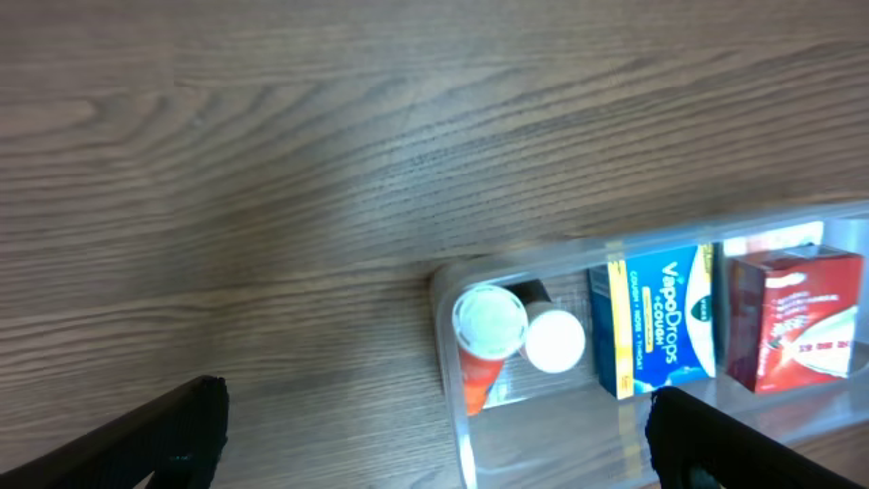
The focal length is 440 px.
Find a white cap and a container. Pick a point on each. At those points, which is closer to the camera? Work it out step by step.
White cap: pixel (490, 318), depth ≈ 19.8 cm
Container: pixel (553, 436), depth ≈ 30.2 cm
Compare the depths: 19.8 < 30.2
Closer to the camera: white cap
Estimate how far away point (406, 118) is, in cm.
29.3
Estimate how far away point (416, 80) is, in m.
0.291
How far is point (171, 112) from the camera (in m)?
0.266
